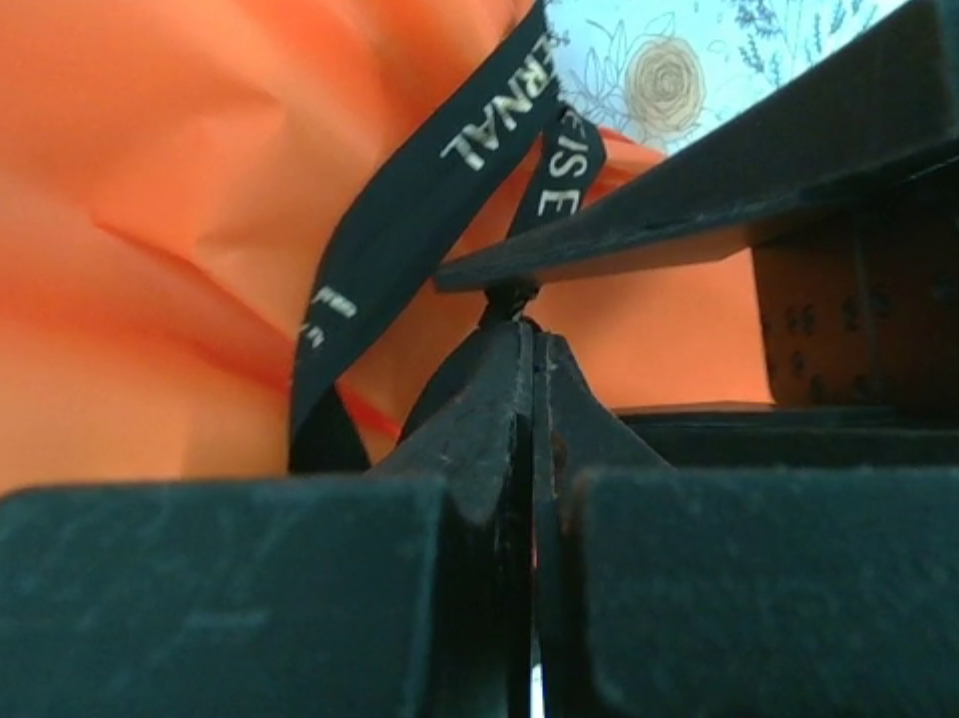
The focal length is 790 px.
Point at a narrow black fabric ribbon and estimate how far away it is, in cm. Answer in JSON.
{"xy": [429, 189], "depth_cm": 18.7}
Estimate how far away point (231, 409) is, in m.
0.185
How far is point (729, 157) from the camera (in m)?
0.135
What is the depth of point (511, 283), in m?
0.174
